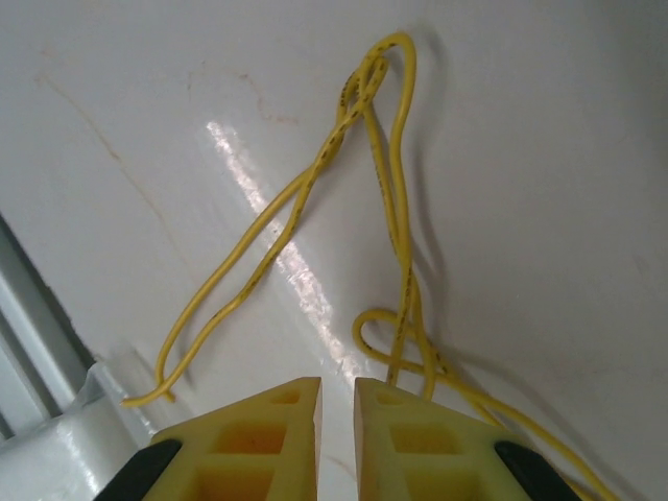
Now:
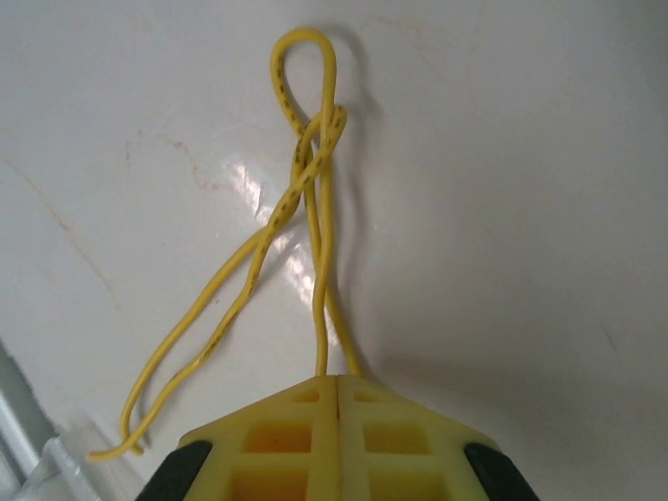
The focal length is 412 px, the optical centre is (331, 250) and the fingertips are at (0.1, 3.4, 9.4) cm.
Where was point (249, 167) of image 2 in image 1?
[316, 101]
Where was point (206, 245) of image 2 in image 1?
[264, 178]
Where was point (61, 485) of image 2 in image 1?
[105, 408]
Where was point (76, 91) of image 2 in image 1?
[137, 18]
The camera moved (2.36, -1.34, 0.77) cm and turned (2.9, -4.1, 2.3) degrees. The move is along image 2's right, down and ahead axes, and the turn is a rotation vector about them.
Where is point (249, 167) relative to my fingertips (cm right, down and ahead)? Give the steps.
In image 1: (316, 101)
Lens distortion: small
Corrected for the turn = (316, 101) rotated by (-2.9, 4.1, -2.3) degrees = (340, 124)
Disparity in x = 340 - 249 = 91 px
Pixels from centre = 340 - 331 = 9 px
Depth = (focal length × move right - pixels from centre × move ahead) / disparity = (412 × 2.36 - 9 × 0.77) / 91 = (972.32 - 6.93) / 91 = 965.39 / 91 = 10.6 cm
Right of the camera = (x - centre x) × depth / focal length = (249 - 331) × 10.6 / 412 = -2.1 cm
Down from the camera = (y - centre y) × depth / focal length = (167 - 250) × 10.6 / 412 = -2.1 cm
Offset = (right, down, depth) - fingertips = (-2.1, -2.1, 10.6) - (0.1, 3.4, 9.4) = (-2.2, -5.5, 1.2) cm
If I closed now, would that point be between the fingertips? no
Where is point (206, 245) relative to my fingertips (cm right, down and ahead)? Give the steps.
In image 1: (264, 178)
Lens distortion: small
Corrected for the turn = (264, 178) rotated by (-2.9, 4.1, -2.3) degrees = (292, 202)
Disparity in x = 292 - 206 = 86 px
Pixels from centre = 292 - 331 = -39 px
Depth = (focal length × move right - pixels from centre × move ahead) / disparity = (412 × 2.36 - (-39) × 0.77) / 86 = (972.32 - (-30.03)) / 86 = 1002.35 / 86 = 11.7 cm
Right of the camera = (x - centre x) × depth / focal length = (206 - 331) × 11.7 / 412 = -3.5 cm
Down from the camera = (y - centre y) × depth / focal length = (245 - 250) × 11.7 / 412 = -0.1 cm
Offset = (right, down, depth) - fingertips = (-3.5, -0.1, 11.7) - (0.1, 3.4, 9.4) = (-3.6, -3.5, 2.3) cm
If I closed now, would that point be between the fingertips? no
